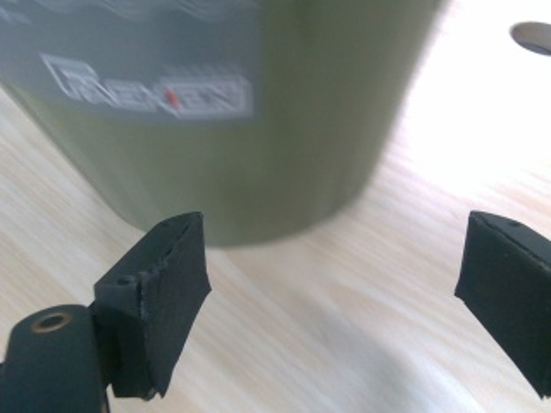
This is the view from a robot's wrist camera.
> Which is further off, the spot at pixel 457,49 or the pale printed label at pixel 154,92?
the spot at pixel 457,49
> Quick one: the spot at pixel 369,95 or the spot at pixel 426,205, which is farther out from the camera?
the spot at pixel 426,205
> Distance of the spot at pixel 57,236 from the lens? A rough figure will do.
approx. 7 inches
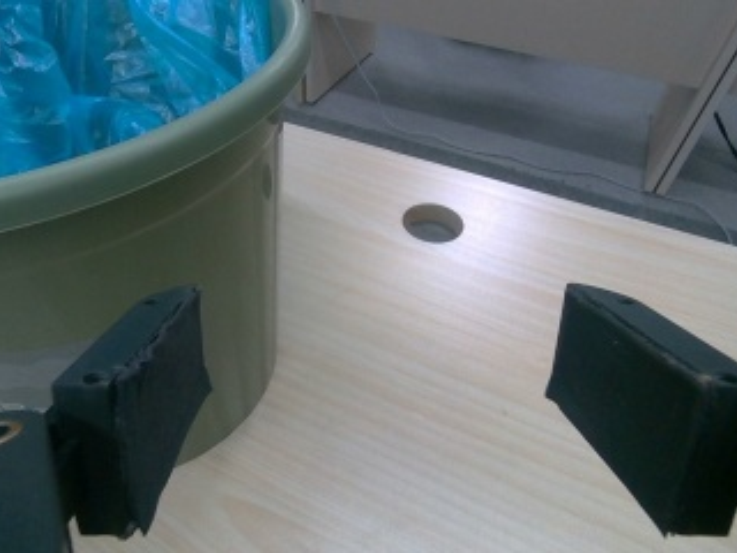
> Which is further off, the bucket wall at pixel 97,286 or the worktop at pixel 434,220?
the worktop
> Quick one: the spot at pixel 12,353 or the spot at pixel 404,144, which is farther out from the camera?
the spot at pixel 404,144
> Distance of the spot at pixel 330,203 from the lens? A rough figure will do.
approx. 17 inches
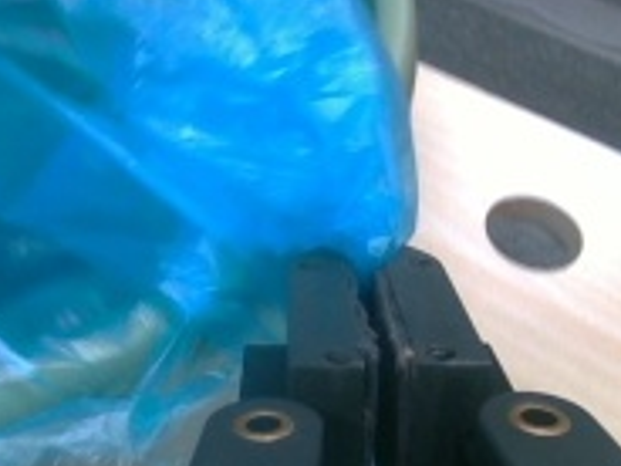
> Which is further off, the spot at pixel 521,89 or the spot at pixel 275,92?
the spot at pixel 521,89
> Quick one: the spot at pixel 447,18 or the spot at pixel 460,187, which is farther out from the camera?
the spot at pixel 447,18
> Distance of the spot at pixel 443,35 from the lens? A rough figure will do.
approx. 60 inches
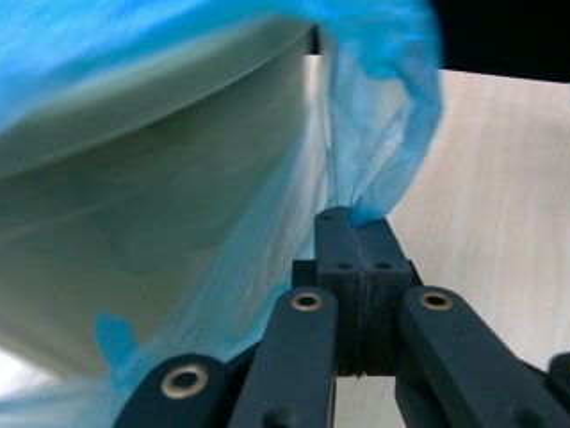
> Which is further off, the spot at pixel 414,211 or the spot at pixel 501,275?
the spot at pixel 414,211
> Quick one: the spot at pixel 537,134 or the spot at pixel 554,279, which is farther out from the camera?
the spot at pixel 537,134
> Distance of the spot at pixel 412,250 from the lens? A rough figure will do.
approx. 11 inches
